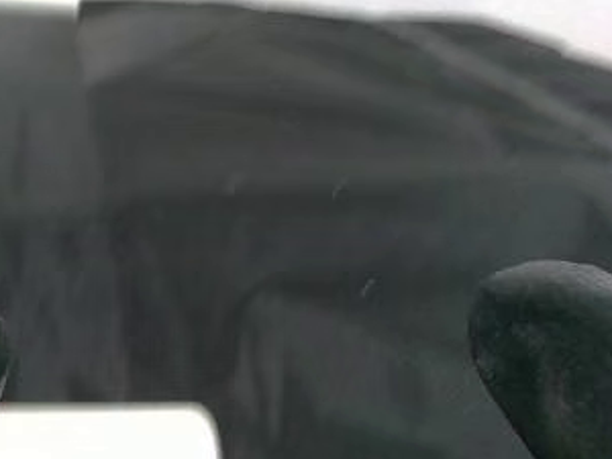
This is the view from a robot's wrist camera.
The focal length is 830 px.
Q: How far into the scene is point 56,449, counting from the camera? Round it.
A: around 0.17 m
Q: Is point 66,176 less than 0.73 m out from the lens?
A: yes
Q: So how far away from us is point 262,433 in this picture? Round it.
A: around 0.24 m
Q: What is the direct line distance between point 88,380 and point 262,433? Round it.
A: around 0.05 m
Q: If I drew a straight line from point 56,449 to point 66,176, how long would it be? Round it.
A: around 0.22 m
